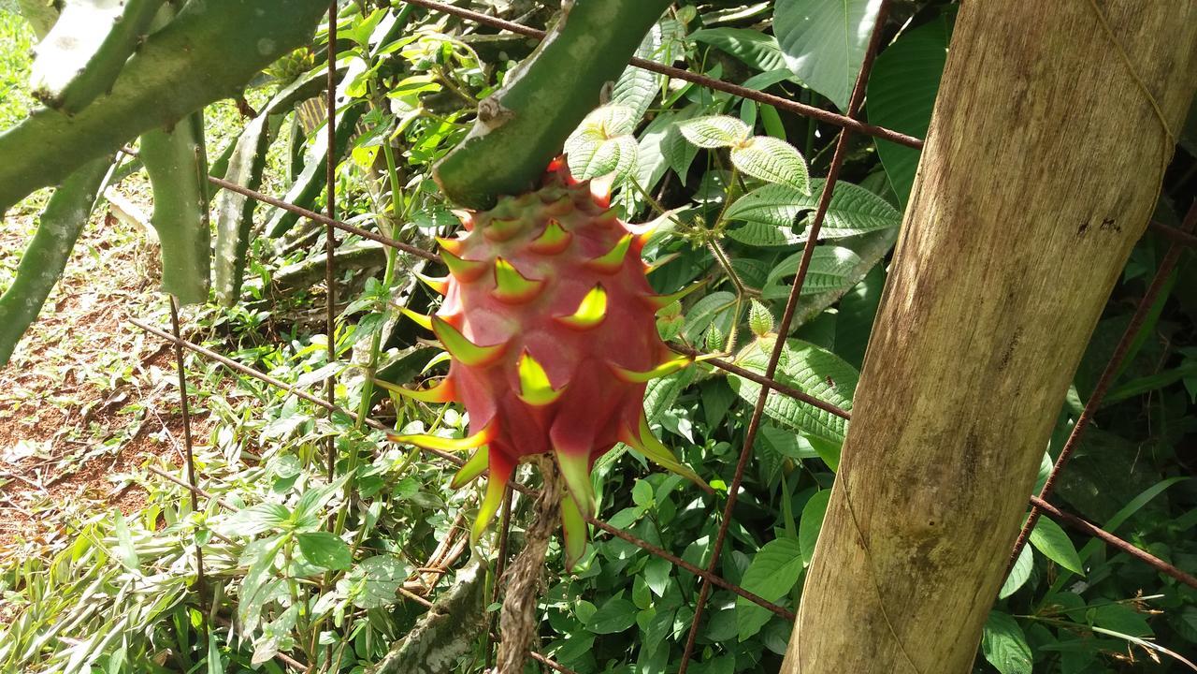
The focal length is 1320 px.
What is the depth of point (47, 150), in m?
0.56
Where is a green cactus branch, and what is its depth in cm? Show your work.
Location: (180, 205)
Edges: (175, 126), (189, 303)
Span in the image = sqrt((189 - 175)**2 + (303 - 126)**2) = 178 px
Physical span ~ 9.0 cm
Distance = focal length * physical span / span in the image = 1320 * 9.0 / 178 = 66.7 cm
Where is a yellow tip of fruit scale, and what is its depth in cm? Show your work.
Location: (447, 442)
Edges: (388, 439), (494, 438)
Span in the image = sqrt((494 - 388)**2 + (439 - 438)**2) = 106 px
Physical span ~ 4.0 cm
Distance = focal length * physical span / span in the image = 1320 * 4.0 / 106 = 49.8 cm
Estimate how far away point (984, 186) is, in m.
0.50
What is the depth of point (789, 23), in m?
0.70
